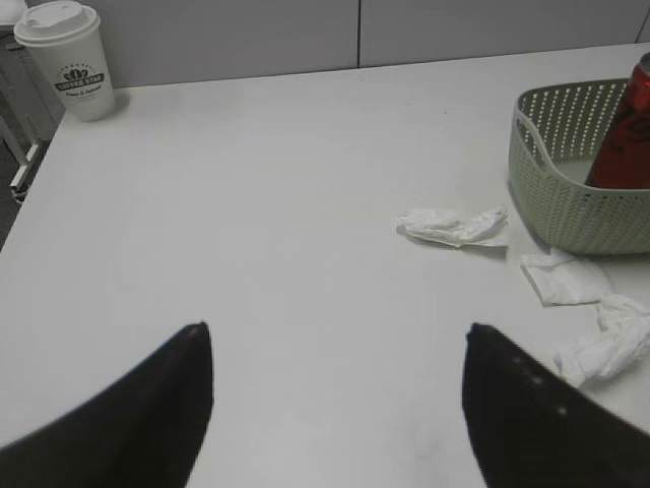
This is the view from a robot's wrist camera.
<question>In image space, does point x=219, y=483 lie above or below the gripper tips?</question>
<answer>Below</answer>
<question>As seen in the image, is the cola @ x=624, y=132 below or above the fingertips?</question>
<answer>Above</answer>
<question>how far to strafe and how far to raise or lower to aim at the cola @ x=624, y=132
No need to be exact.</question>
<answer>Right 0.24 meters and up 0.00 meters</answer>
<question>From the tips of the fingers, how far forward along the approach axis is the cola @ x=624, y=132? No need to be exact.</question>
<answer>Around 0.32 meters</answer>
